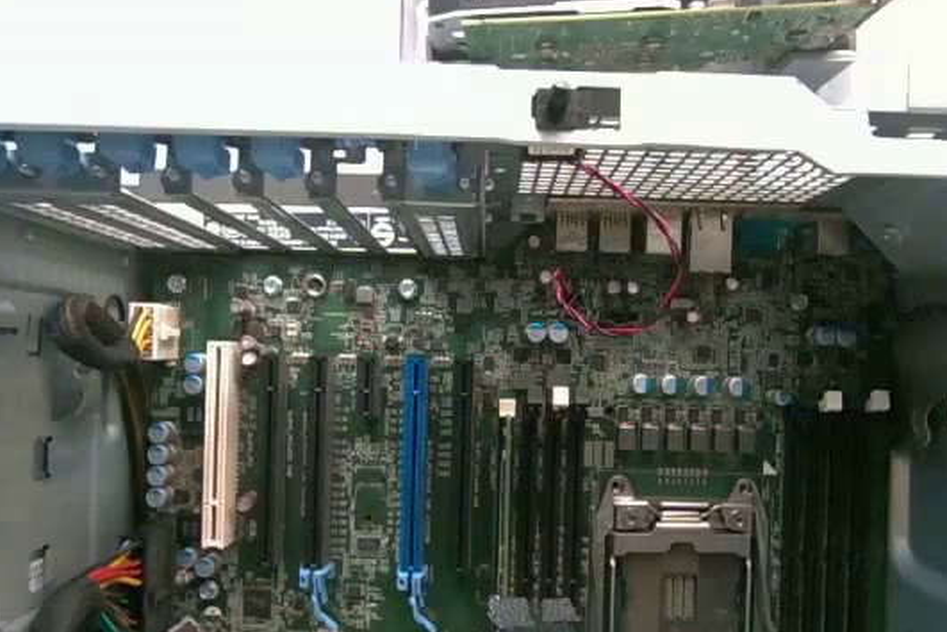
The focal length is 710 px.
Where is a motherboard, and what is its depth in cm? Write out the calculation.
Position in the image: (411, 461)
Opposite edges: (150, 505), (785, 450)
Span in the image = sqrt((785 - 150)**2 + (505 - 450)**2) = 637 px
Physical span ~ 27.2 cm
Distance from the camera = focal length * physical span / span in the image = 710 * 27.2 / 637 = 30.3 cm
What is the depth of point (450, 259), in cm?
30.4
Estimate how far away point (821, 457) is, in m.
0.303
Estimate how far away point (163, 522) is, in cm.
29.9
